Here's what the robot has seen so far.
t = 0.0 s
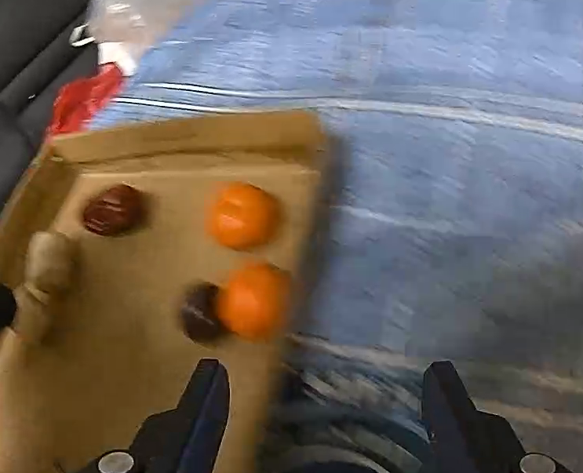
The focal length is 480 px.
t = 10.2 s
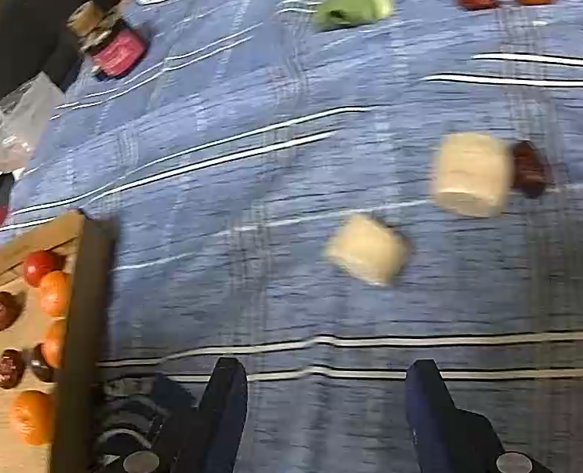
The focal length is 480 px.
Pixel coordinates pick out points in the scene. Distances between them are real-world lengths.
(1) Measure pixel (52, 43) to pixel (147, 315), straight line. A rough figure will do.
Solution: 117cm.
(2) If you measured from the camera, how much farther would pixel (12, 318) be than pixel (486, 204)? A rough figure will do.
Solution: 16cm.
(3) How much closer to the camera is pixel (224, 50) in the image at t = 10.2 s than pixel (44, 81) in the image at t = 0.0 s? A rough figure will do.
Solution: 52cm.
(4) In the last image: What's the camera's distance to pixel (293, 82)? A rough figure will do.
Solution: 32cm.
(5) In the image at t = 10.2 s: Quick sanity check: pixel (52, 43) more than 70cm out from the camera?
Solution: Yes.
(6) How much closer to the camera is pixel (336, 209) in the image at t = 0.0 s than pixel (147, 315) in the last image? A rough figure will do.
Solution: 4cm.
